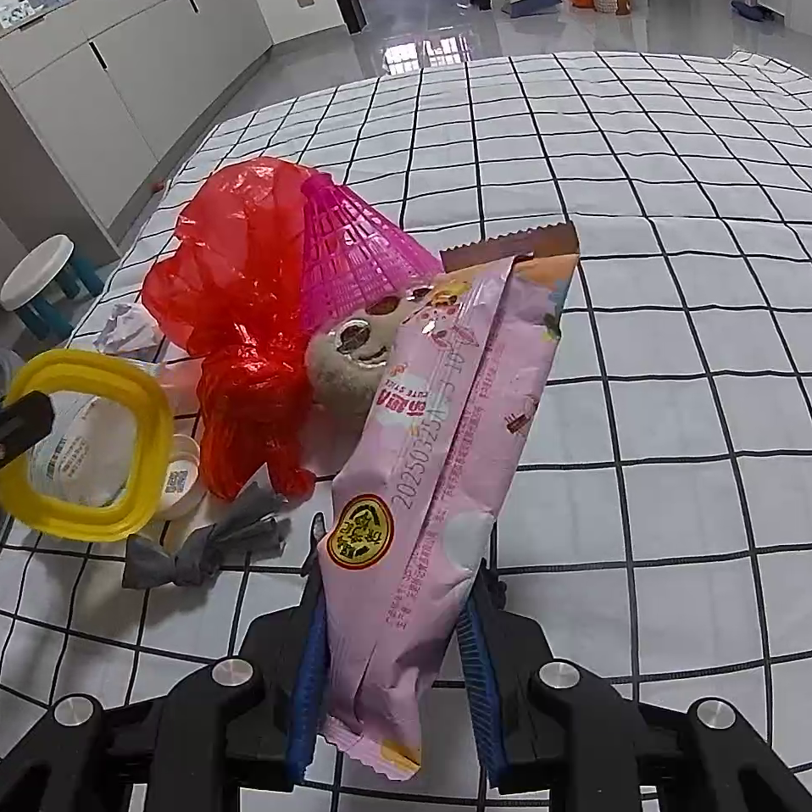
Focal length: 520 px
### When rendering a z-buffer whose values increase with distance from the camera, which has the smaller value, the pink snack wrapper or the grey bow?
the pink snack wrapper

### If I tell a helper to swap the grey bow with the pink snack wrapper, in which direction would they carry the grey bow across the image, left or right?
right

### After the wrist spins the camera 180 degrees about its viewing axis, where does the grey bow appear, left or right?
right

### Of the left or right border of the picture, which does the red plastic bag at <228, 297> sit nearer to?
left

### Picture a shutter sliding down over the image from the top. Which gets covered first: the pink shuttlecock or the grey bow?
the pink shuttlecock

### If the plush toy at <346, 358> and the pink snack wrapper were lined up directly in front of the lens without changing how far each is from it, which would be at least partly hidden, the plush toy or the pink snack wrapper?
the plush toy

